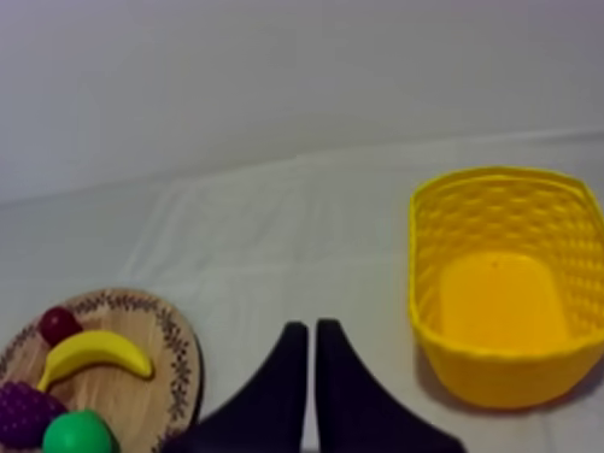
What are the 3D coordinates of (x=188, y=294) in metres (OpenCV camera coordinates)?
(-0.128, 0.076, 0.515)

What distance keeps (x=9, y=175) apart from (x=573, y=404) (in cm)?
92.7

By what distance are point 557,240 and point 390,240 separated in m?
0.188

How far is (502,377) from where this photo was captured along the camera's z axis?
0.288 meters

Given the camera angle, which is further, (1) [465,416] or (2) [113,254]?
(2) [113,254]

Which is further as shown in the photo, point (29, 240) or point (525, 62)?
point (29, 240)

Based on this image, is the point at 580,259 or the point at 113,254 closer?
the point at 580,259

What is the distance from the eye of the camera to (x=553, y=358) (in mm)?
265

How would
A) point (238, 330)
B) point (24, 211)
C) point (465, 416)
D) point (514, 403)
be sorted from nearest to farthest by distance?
point (514, 403) < point (465, 416) < point (238, 330) < point (24, 211)

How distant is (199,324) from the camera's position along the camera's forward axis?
0.477 meters

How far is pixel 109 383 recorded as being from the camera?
17.04 inches

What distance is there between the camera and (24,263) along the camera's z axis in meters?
0.625

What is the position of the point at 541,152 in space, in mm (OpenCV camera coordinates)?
(338, -106, 594)

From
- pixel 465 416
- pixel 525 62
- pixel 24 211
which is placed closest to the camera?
pixel 465 416

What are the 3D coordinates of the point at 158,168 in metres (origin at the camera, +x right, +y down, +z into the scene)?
(-0.230, -0.093, 0.723)

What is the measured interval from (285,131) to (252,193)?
103 millimetres

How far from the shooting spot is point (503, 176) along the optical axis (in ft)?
1.394

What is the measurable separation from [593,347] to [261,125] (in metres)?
0.528

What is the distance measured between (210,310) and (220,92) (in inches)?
12.45

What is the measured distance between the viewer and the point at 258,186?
0.658 metres

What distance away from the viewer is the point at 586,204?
1.219 ft

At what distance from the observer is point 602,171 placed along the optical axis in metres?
0.538

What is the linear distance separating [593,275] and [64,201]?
0.781 m
